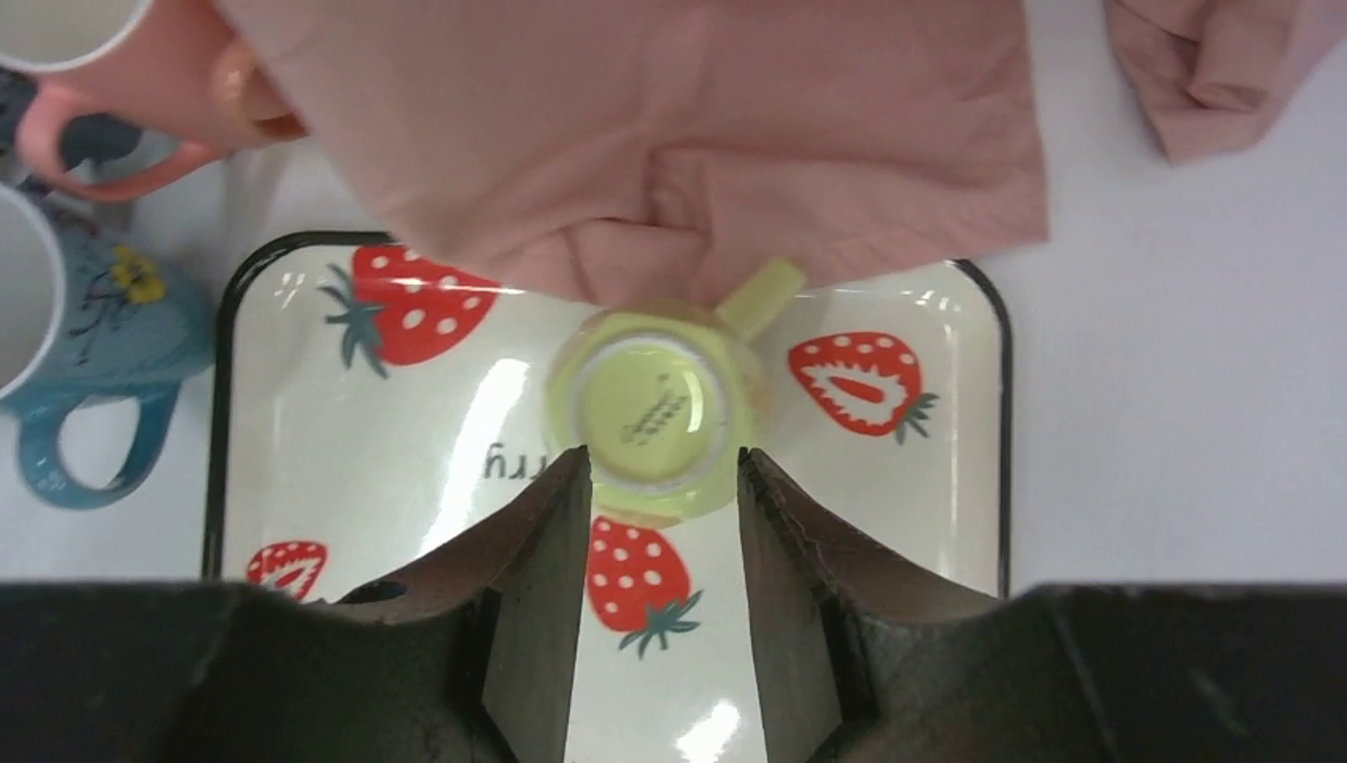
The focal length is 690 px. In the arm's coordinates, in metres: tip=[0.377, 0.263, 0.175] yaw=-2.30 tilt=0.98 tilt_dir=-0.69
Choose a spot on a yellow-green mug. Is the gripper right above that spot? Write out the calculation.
Yellow-green mug: pixel (656, 382)
Where the gripper would land: (674, 457)
Gap right in the image ≈ -0.005 m
Gap up in the image ≈ 0.021 m
Image right, in the arm's axes = (cos(yaw), sin(yaw)) = (cos(-2.30), sin(-2.30)) = (-0.666, -0.746)
Image up, in the arm's axes = (-sin(yaw), cos(yaw)) = (0.746, -0.666)
Move = gap right × image right + gap up × image up = -0.005 × (-0.666, -0.746) + 0.021 × (0.746, -0.666) = (0.019, -0.010) m
Goal = tip + move = (0.377, 0.263) + (0.019, -0.010) = (0.396, 0.253) m
Distance to move = √(0.019² + (-0.010)²) = 0.021 m
Lined up (within 0.02 m)? 0.021 ≥ 0.02, so no
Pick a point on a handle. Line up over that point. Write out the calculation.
Handle: pixel (57, 488)
Where the gripper would land: (674, 457)
Gap right in the image ≈ -0.221 m
Gap up in the image ≈ -0.012 m
Image right, in the arm's axes = (cos(yaw), sin(yaw)) = (cos(-2.30), sin(-2.30)) = (-0.666, -0.746)
Image up, in the arm's axes = (-sin(yaw), cos(yaw)) = (0.746, -0.666)
Move = gap right × image right + gap up × image up = -0.221 × (-0.666, -0.746) + (-0.012) × (0.746, -0.666) = (0.138, 0.173) m
Goal = tip + move = (0.377, 0.263) + (0.138, 0.173) = (0.515, 0.436) m
Distance to move = √(0.138² + 0.173²) = 0.221 m
Lined up already (within 0.02 m)? 0.221 ≥ 0.02, so no
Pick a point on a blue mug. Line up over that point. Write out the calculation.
Blue mug: pixel (105, 317)
Where the gripper would land: (674, 457)
Gap right in the image ≈ -0.206 m
Gap up in the image ≈ 0.049 m
Image right, in the arm's axes = (cos(yaw), sin(yaw)) = (cos(-2.30), sin(-2.30)) = (-0.666, -0.746)
Image up, in the arm's axes = (-sin(yaw), cos(yaw)) = (0.746, -0.666)
Move = gap right × image right + gap up × image up = -0.206 × (-0.666, -0.746) + 0.049 × (0.746, -0.666) = (0.174, 0.121) m
Goal = tip + move = (0.377, 0.263) + (0.174, 0.121) = (0.551, 0.384) m
Distance to move = √(0.174² + 0.121²) = 0.212 m
Lined up already (within 0.02 m)? 0.212 ≥ 0.02, so no
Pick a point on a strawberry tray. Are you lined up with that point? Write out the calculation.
Strawberry tray: pixel (385, 353)
Where the gripper would land: (674, 457)
Gap right in the image ≈ -0.141 m
Gap up in the image ≈ 0.045 m
Image right, in the arm's axes = (cos(yaw), sin(yaw)) = (cos(-2.30), sin(-2.30)) = (-0.666, -0.746)
Image up, in the arm's axes = (-sin(yaw), cos(yaw)) = (0.746, -0.666)
Move = gap right × image right + gap up × image up = -0.141 × (-0.666, -0.746) + 0.045 × (0.746, -0.666) = (0.127, 0.075) m
Goal = tip + move = (0.377, 0.263) + (0.127, 0.075) = (0.504, 0.338) m
Distance to move = √(0.127² + 0.075²) = 0.147 m
Lined up (within 0.02 m)? 0.147 ≥ 0.02, so no
